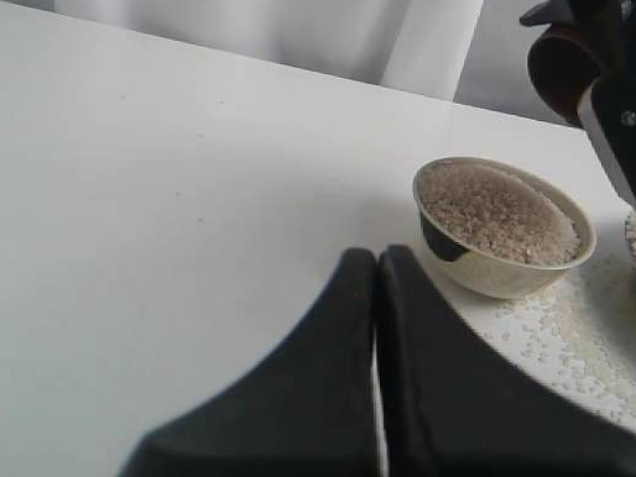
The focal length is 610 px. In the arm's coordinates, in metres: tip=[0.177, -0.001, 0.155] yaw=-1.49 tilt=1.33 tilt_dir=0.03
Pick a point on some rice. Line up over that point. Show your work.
Rice: at (498, 215)
Spot straight below the gripper: below the picture
Gap right in the picture ≈ 0.127 m
Gap up in the picture ≈ 0.251 m
Picture right, in the arm's axes = (cos(yaw), sin(yaw)) = (cos(-1.49), sin(-1.49)) = (0.081, -0.997)
Picture up, in the arm's axes = (-sin(yaw), cos(yaw)) = (0.997, 0.081)
Move = gap right * picture right + gap up * picture up = 0.127 * (0.081, -0.997) + 0.251 * (0.997, 0.081) = (0.261, -0.106) m
Goal = tip + move = (0.177, -0.001) + (0.261, -0.106) = (0.438, -0.107) m
Length of the move = sqrt(0.261^2 + (-0.106)^2) = 0.282 m
Lined up already (within 0.02 m)? 0.282 >= 0.02, so no
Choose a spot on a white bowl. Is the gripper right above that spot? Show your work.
White bowl: at (485, 273)
Spot straight below the gripper: below the picture
Gap right in the picture ≈ 0.106 m
Gap up in the picture ≈ 0.186 m
Picture right, in the arm's axes = (cos(yaw), sin(yaw)) = (cos(-1.49), sin(-1.49)) = (0.081, -0.997)
Picture up, in the arm's axes = (-sin(yaw), cos(yaw)) = (0.997, 0.081)
Move = gap right * picture right + gap up * picture up = 0.106 * (0.081, -0.997) + 0.186 * (0.997, 0.081) = (0.194, -0.091) m
Goal = tip + move = (0.177, -0.001) + (0.194, -0.091) = (0.371, -0.092) m
Length of the move = sqrt(0.194^2 + (-0.091)^2) = 0.214 m
Lined up (within 0.02 m)? 0.214 >= 0.02, so no
